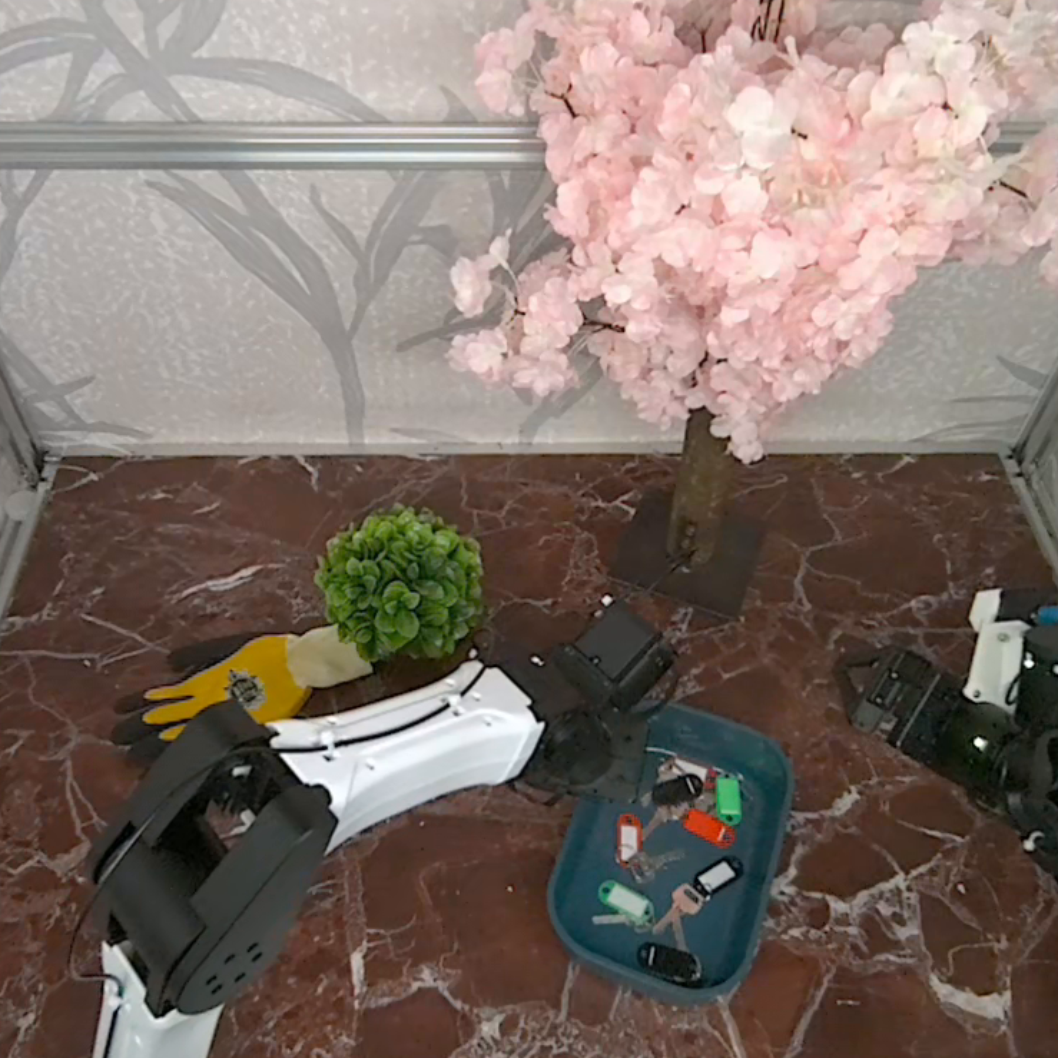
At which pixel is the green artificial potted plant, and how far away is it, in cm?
(403, 581), 93.5 cm
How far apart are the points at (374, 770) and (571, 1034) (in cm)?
41.2
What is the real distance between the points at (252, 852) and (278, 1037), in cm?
42.0
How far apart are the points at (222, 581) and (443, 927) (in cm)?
43.7
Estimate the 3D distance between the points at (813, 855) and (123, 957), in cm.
61.2
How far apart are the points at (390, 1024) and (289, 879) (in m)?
0.416
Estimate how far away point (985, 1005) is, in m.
0.842
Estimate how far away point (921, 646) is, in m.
1.066
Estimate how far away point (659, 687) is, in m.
0.756
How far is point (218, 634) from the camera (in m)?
1.069
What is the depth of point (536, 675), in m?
0.670
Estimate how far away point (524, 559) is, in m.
1.140
